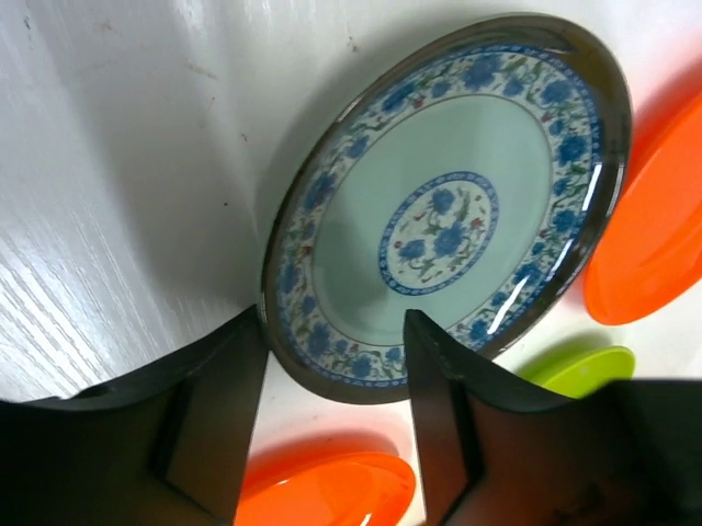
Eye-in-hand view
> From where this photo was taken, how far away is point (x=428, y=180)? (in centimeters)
Maybe 14.1 cm.
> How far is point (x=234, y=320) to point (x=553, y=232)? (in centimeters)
Straight line: 13.6 cm.
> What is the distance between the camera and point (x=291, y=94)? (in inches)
The camera is 4.4 in from point (x=291, y=94).
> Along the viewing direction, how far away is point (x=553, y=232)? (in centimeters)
The camera is 18.2 cm from point (x=553, y=232).
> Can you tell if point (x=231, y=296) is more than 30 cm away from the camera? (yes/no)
no
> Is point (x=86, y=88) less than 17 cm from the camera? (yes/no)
yes
